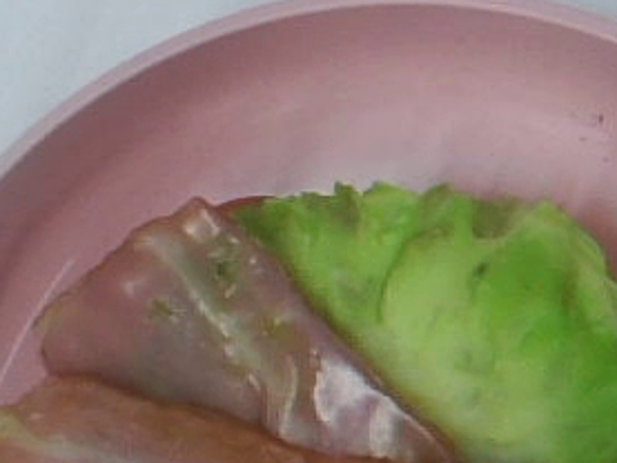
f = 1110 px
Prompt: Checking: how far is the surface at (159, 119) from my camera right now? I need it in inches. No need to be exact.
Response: 8 in

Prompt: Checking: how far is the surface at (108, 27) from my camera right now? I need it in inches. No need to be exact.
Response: 10 in

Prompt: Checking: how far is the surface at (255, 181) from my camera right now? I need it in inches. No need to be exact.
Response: 9 in

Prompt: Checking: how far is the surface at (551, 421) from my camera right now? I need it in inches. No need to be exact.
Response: 7 in

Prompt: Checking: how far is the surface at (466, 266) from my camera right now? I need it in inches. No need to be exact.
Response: 7 in

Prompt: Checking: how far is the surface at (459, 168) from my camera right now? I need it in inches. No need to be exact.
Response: 8 in

